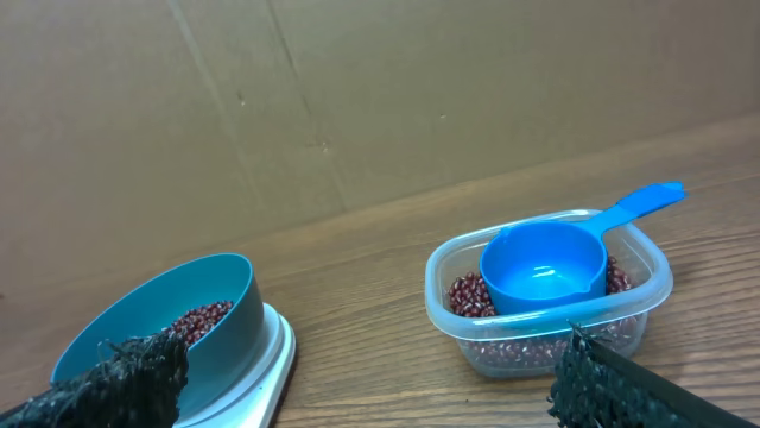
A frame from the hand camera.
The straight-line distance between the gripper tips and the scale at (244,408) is 271 mm.
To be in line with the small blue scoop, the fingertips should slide 138 mm right.
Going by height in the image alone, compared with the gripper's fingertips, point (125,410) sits lower.
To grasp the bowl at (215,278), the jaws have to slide left.
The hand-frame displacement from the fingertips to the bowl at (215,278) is 170 mm left, 158 mm down and 263 mm forward.
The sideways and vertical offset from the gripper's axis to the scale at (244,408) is 109 mm left and 202 mm down.
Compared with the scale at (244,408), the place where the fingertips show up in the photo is higher.
